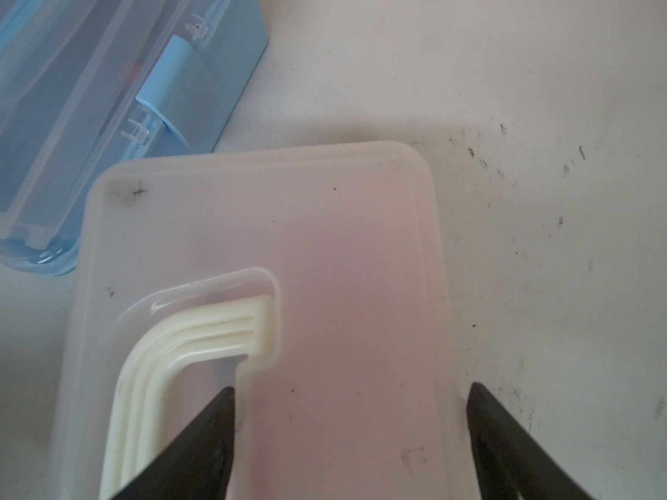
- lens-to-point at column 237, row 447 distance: 9.3 centimeters.
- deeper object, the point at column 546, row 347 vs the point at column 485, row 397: The point at column 546, row 347.
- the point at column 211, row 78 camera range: 21.7 centimeters.
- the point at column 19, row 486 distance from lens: 20.7 centimeters.
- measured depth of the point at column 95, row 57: 16.1 centimeters.
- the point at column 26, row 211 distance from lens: 15.1 centimeters.
